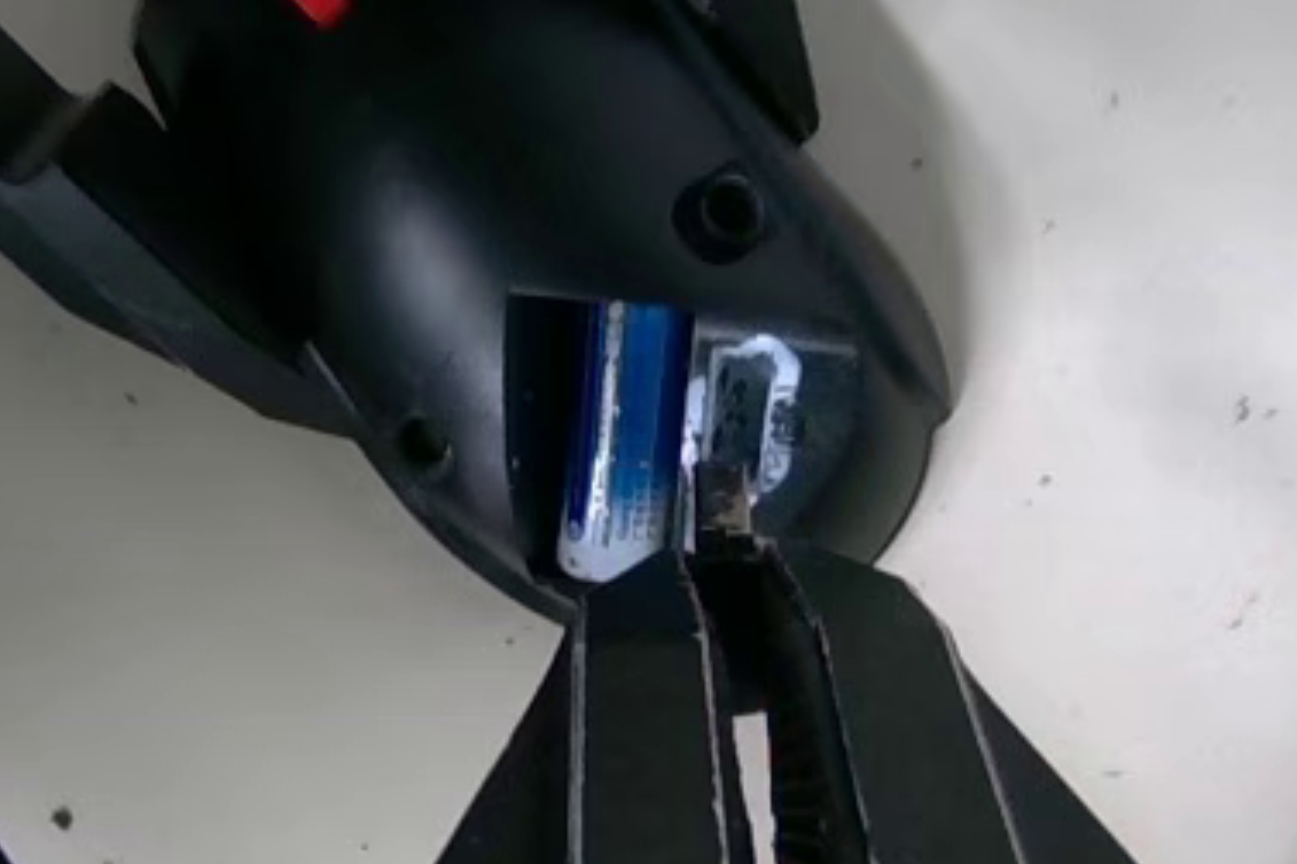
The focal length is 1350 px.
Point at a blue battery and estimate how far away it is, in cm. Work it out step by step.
Pixel: (627, 449)
Endpoints: (571, 437), (680, 451)
Apparent size = √((680 − 571)² + (451 − 437)²) = 110 px
True size ≈ 1.2 cm
Depth = focal length × true size ÷ apparent size = 1350 × 1.2 ÷ 110 = 14.7 cm
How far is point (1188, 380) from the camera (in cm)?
15.0
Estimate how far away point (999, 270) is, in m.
0.15
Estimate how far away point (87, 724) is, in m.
0.20
